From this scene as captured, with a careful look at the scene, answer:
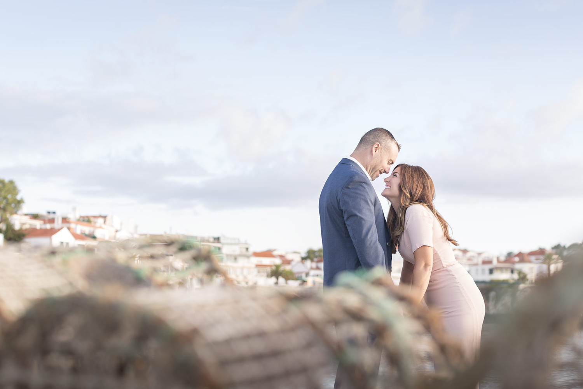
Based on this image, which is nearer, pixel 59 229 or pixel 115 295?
pixel 115 295

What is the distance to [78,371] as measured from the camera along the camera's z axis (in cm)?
138

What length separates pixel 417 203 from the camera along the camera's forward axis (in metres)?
4.09

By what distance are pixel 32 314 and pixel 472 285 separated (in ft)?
10.8

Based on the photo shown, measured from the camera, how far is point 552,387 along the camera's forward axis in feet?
19.3

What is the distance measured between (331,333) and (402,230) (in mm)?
2753

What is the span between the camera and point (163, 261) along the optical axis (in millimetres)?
2342

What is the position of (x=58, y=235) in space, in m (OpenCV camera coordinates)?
(-26.63, 4.68, 61.12)

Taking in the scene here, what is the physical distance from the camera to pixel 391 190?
430cm

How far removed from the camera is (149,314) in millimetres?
1136

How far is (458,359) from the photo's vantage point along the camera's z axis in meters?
1.73

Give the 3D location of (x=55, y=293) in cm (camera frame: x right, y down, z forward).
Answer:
(-65, 27, 146)

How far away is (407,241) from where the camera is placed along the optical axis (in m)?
4.06

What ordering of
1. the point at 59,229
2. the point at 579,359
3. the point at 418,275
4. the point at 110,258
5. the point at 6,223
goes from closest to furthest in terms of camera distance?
1. the point at 579,359
2. the point at 110,258
3. the point at 418,275
4. the point at 6,223
5. the point at 59,229

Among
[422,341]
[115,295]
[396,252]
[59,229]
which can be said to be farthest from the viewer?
[59,229]

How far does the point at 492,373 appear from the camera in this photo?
1337 millimetres

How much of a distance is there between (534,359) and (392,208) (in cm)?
329

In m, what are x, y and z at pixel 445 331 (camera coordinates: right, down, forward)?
(0.52, 0.46, 1.82)

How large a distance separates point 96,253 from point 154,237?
0.36 metres

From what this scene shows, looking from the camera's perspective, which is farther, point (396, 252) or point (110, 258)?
point (396, 252)

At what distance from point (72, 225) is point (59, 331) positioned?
3008 inches

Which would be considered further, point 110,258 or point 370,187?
point 370,187

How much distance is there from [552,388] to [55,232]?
6523 centimetres
